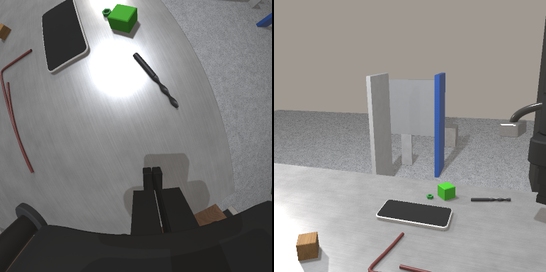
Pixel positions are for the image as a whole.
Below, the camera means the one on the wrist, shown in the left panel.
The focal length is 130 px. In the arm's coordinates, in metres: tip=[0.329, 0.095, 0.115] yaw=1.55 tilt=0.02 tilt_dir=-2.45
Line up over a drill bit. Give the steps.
Drill bit: at (155, 78)
Going straight down, the gripper lands at: (149, 162)
Gap right in the image ≈ 0.010 m
Gap up in the image ≈ 0.102 m
Image right, in the arm's axes = (cos(yaw), sin(yaw)) = (cos(1.55), sin(1.55)) = (0.021, 1.000)
Image up, in the arm's axes = (-sin(yaw), cos(yaw)) = (-1.000, 0.021)
Move = gap right * image right + gap up * image up = 0.010 * (0.021, 1.000) + 0.102 * (-1.000, 0.021) = (-0.102, 0.012) m
Target = tip + move = (0.329, 0.095) + (-0.102, 0.012) = (0.227, 0.107) m
Length of the move = sqrt((-0.102)^2 + 0.012^2) = 0.103 m
Lined up before moving (within 0.02 m)? 0.103 >= 0.02, so no
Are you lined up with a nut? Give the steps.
Nut: at (105, 11)
Going straight down, the gripper lands at: (149, 162)
Gap right in the image ≈ -0.054 m
Gap up in the image ≈ 0.219 m
Image right, in the arm's axes = (cos(yaw), sin(yaw)) = (cos(1.55), sin(1.55)) = (0.021, 1.000)
Image up, in the arm's axes = (-sin(yaw), cos(yaw)) = (-1.000, 0.021)
Move = gap right * image right + gap up * image up = -0.054 * (0.021, 1.000) + 0.219 * (-1.000, 0.021) = (-0.220, -0.049) m
Target = tip + move = (0.329, 0.095) + (-0.220, -0.049) = (0.109, 0.046) m
Length of the move = sqrt((-0.220)^2 + (-0.049)^2) = 0.225 m
Lined up (within 0.02 m)? 0.225 >= 0.02, so no
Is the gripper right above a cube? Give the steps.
Cube: at (122, 18)
Going straight down, the gripper lands at: (149, 162)
Gap right in the image ≈ -0.025 m
Gap up in the image ≈ 0.178 m
Image right, in the arm's axes = (cos(yaw), sin(yaw)) = (cos(1.55), sin(1.55)) = (0.021, 1.000)
Image up, in the arm's axes = (-sin(yaw), cos(yaw)) = (-1.000, 0.021)
Move = gap right * image right + gap up * image up = -0.025 * (0.021, 1.000) + 0.178 * (-1.000, 0.021) = (-0.179, -0.021) m
Target = tip + move = (0.329, 0.095) + (-0.179, -0.021) = (0.150, 0.074) m
Length of the move = sqrt((-0.179)^2 + (-0.021)^2) = 0.180 m
Lined up (within 0.02 m)? 0.180 >= 0.02, so no
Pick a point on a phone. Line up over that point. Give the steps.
Phone: at (63, 35)
Going straight down, the gripper lands at: (149, 162)
Gap right in the image ≈ -0.116 m
Gap up in the image ≈ 0.184 m
Image right, in the arm's axes = (cos(yaw), sin(yaw)) = (cos(1.55), sin(1.55)) = (0.021, 1.000)
Image up, in the arm's axes = (-sin(yaw), cos(yaw)) = (-1.000, 0.021)
Move = gap right * image right + gap up * image up = -0.116 * (0.021, 1.000) + 0.184 * (-1.000, 0.021) = (-0.186, -0.112) m
Target = tip + move = (0.329, 0.095) + (-0.186, -0.112) = (0.143, -0.017) m
Length of the move = sqrt((-0.186)^2 + (-0.112)^2) = 0.217 m
Lined up before moving (within 0.02 m)? 0.217 >= 0.02, so no
